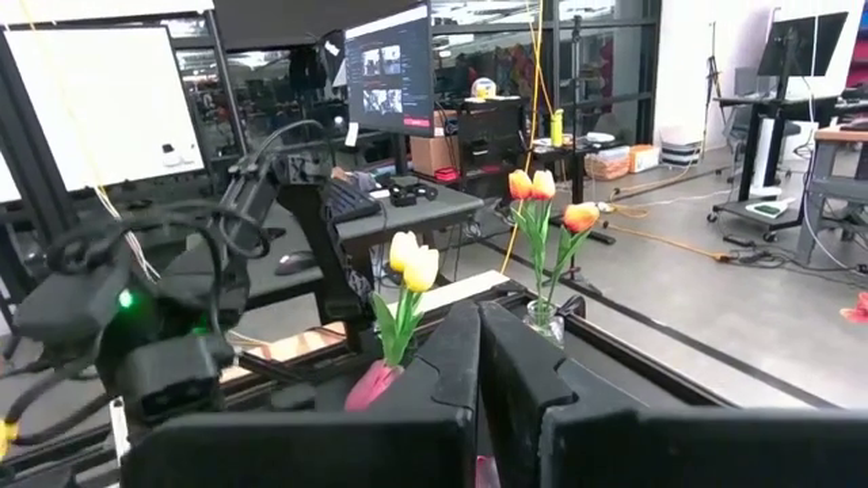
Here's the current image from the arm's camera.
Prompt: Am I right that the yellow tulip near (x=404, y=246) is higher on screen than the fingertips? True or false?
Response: true

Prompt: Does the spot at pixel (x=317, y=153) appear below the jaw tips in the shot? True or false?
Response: false

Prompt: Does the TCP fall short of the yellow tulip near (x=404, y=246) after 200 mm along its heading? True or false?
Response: true

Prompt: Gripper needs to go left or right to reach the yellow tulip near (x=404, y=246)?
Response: left

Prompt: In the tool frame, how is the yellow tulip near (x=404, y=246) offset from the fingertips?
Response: left 52 mm, down 115 mm, forward 355 mm

